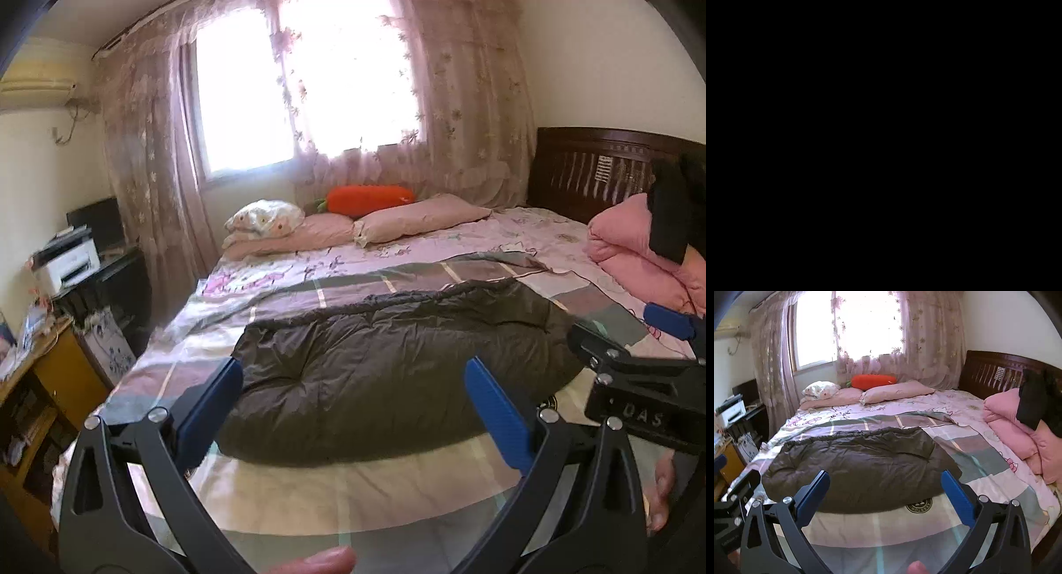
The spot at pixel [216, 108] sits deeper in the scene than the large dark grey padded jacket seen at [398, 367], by 39.6in.
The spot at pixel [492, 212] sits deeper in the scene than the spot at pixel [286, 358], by 36.3in.
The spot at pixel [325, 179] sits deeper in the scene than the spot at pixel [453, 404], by 46.7in.
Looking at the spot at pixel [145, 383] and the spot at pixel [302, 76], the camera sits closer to the spot at pixel [145, 383].
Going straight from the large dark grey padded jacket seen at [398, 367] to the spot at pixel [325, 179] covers 54.0in.
